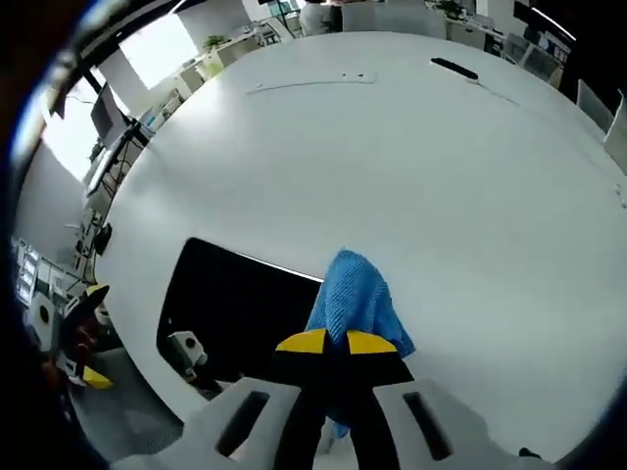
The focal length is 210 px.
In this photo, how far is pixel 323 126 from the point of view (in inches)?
9.85

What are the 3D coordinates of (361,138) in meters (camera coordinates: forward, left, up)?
(0.225, -0.045, 0.120)

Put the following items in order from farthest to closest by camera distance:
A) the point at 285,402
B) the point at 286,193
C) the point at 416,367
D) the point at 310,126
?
the point at 310,126 → the point at 286,193 → the point at 416,367 → the point at 285,402

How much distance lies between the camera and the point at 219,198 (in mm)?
236

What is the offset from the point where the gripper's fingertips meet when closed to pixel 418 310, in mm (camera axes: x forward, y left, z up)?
(12, -61, -1)

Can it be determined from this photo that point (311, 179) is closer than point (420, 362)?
No

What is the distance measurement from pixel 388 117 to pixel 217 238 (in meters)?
0.265

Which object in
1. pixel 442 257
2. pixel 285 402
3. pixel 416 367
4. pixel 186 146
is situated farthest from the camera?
pixel 186 146

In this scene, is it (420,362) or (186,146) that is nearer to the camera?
(420,362)

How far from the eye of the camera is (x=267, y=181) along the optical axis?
0.742 ft

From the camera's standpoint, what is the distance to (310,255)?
177 millimetres

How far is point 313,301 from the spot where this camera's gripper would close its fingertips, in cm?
3.4

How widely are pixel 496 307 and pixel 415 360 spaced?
0.274 ft

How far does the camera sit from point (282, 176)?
224 millimetres

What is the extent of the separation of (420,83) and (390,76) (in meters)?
0.061

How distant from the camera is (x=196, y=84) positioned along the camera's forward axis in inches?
101.18

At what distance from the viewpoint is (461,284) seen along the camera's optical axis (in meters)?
0.139

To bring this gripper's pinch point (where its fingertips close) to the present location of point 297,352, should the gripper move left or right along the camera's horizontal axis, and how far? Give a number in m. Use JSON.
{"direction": "left", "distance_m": 0.023}

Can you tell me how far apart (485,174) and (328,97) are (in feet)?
0.865

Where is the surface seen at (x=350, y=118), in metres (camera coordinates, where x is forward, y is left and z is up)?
(0.247, -0.035, 0.163)

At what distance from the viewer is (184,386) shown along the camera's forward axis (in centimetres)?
14.6

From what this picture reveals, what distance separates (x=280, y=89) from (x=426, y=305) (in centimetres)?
44.7

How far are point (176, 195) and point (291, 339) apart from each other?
31.2 cm

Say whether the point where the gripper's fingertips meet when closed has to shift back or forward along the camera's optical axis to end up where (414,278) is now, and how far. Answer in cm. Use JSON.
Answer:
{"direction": "forward", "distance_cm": 2.3}

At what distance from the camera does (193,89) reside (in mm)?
2581

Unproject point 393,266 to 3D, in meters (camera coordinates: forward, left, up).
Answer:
(0.158, -0.055, -0.023)

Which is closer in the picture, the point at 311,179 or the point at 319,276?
the point at 319,276
